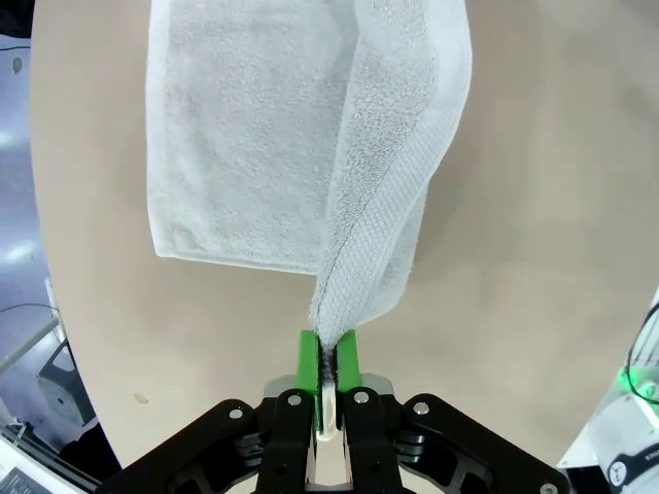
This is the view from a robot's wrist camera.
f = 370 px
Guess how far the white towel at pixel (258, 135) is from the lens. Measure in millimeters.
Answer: 244
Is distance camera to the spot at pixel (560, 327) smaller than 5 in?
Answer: Nope.
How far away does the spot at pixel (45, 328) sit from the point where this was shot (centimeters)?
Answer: 151.0
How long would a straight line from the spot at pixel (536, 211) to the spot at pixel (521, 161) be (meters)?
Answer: 0.038
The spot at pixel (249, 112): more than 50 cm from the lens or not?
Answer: Nope.
